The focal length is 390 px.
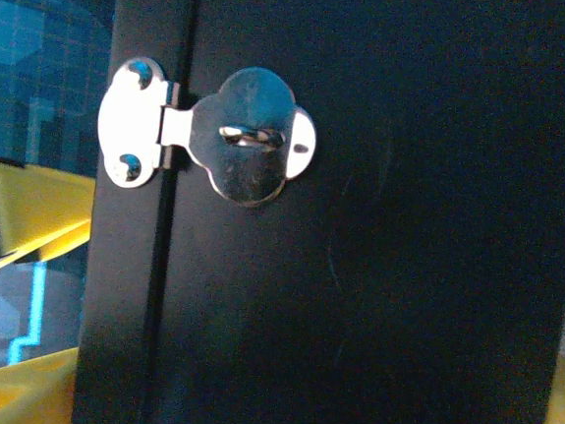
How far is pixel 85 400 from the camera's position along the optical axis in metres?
0.07

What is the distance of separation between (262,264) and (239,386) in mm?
24

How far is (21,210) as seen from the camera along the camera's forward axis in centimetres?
15.3

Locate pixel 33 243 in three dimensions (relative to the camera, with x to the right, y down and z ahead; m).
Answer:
(-0.105, 0.013, 0.159)

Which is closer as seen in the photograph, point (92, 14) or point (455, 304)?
point (455, 304)

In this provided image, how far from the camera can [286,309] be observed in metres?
0.07

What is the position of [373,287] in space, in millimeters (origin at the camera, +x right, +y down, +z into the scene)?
(17, 14, 71)

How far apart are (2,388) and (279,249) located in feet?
0.20

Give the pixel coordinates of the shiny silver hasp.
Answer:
(224, 137)

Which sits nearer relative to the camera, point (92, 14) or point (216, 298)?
point (216, 298)

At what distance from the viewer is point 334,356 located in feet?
0.23

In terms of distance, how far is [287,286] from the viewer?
0.07 metres

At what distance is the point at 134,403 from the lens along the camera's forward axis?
0.244ft

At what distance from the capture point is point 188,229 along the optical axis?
7.6 cm

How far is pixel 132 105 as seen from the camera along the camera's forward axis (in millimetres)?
74

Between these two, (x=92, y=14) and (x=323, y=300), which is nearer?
(x=323, y=300)

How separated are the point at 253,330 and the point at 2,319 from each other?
77.7 centimetres
